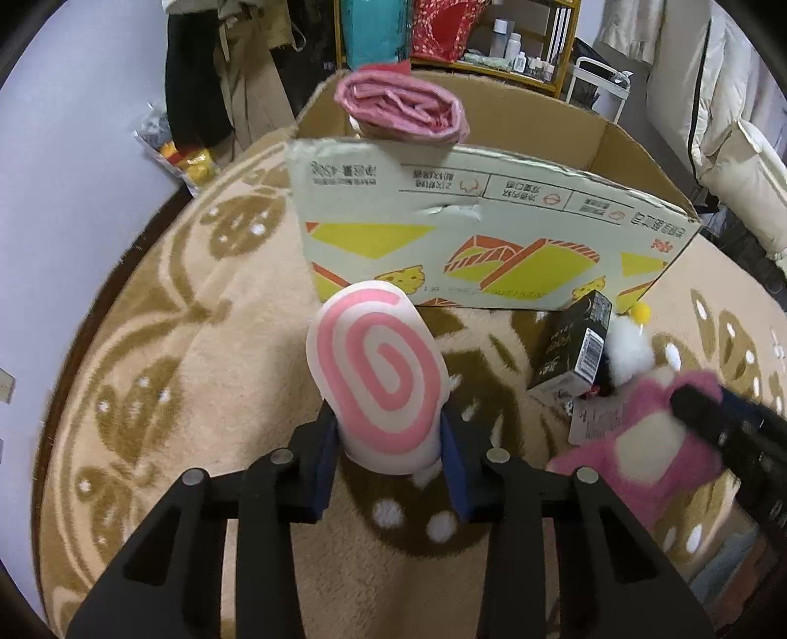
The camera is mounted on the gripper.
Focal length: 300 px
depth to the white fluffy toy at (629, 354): 14cm.
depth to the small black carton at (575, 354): 14cm.
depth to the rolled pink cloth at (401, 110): 8cm.
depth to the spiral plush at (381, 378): 11cm.
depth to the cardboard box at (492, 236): 14cm.
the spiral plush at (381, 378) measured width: 5cm.
